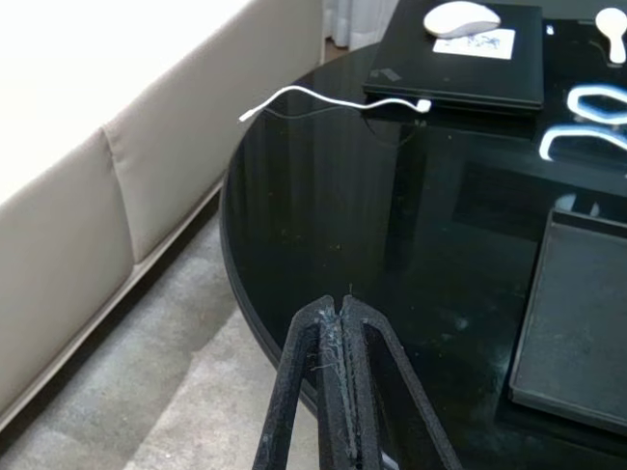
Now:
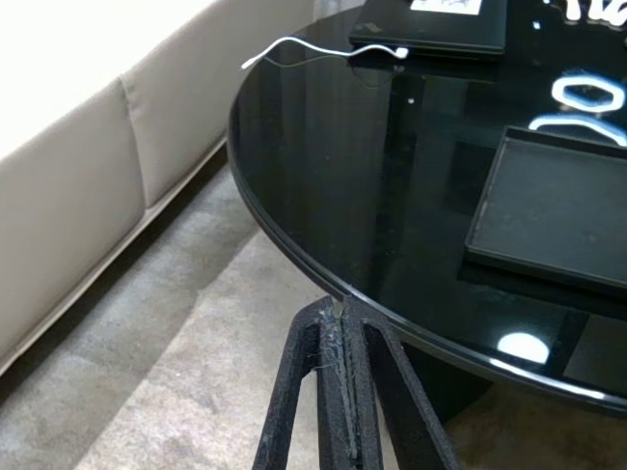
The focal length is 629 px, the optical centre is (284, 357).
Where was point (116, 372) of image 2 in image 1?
[99, 451]
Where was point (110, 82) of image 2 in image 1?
[92, 134]
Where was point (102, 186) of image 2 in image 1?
[83, 248]
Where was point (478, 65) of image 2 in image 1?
[511, 121]
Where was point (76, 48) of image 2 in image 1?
[55, 94]
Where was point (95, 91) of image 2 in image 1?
[72, 146]
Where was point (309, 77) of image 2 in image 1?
[317, 132]
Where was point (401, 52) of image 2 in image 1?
[423, 106]
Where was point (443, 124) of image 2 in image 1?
[472, 201]
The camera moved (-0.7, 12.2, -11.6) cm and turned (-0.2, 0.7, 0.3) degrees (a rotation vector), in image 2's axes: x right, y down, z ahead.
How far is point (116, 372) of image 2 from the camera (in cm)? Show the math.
In image 1: (99, 451)
Lens distortion: small
Without the rotation = (99, 451) rotated by (0.2, -0.7, -0.3) degrees = (91, 450)
Disparity in y = 450 - 372 = 78 px
Pixels from centre = 450 - 357 = 93 px
Depth = (focal length · move down - pixels from centre · move ahead) / disparity = (629 · 12.2 - 93 · (-11.6)) / 78 = (7673.8 - (-1078.8)) / 78 = 8752.6 / 78 = 112.2 cm
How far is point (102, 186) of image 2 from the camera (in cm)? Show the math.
In image 1: (83, 248)
Lens distortion: small
Without the rotation = (83, 248) rotated by (0.2, -0.7, -0.3) degrees = (74, 246)
Disparity in y = 246 - 186 = 60 px
Pixels from centre = 246 - 357 = -111 px
Depth = (focal length · move down - pixels from centre · move ahead) / disparity = (629 · 12.2 - (-111) · (-11.6)) / 60 = (7673.8 - 1287.6) / 60 = 6386.2 / 60 = 106.4 cm
